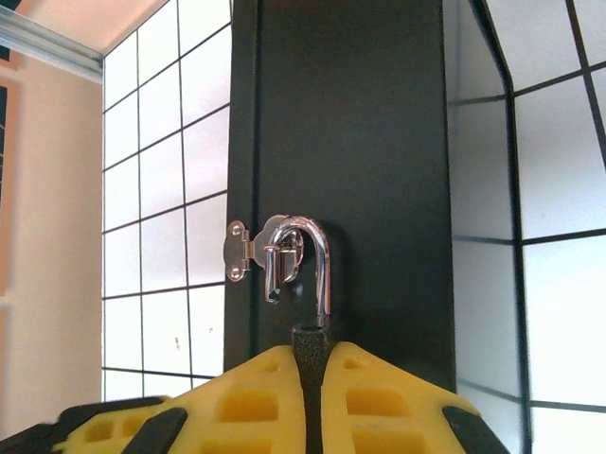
**Tell me which of the spot at pixel (x=353, y=52) and the spot at pixel (x=520, y=23) is more distant from the lens.**
the spot at pixel (x=520, y=23)

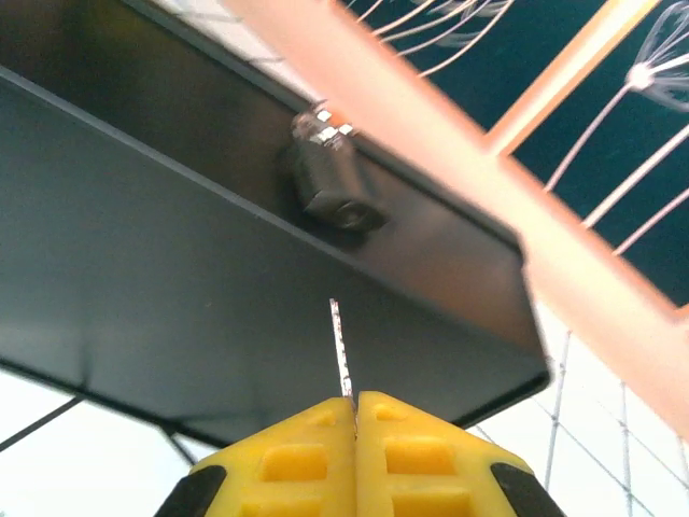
**Tell me which of the spot at pixel (x=381, y=312) and the spot at pixel (x=552, y=419) is more distant from the lens.**
the spot at pixel (x=552, y=419)

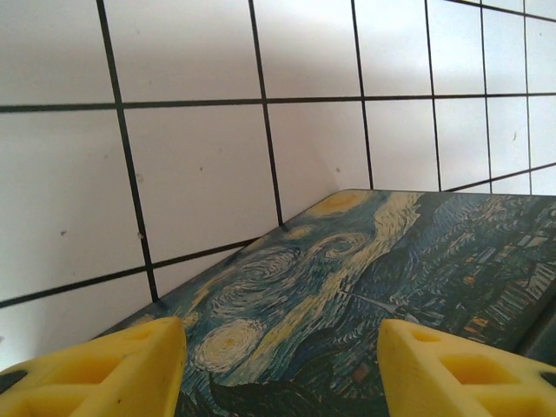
**Tell me which of the spot at pixel (x=100, y=134) and the spot at pixel (x=67, y=357) is more distant from the lens.**
the spot at pixel (x=100, y=134)

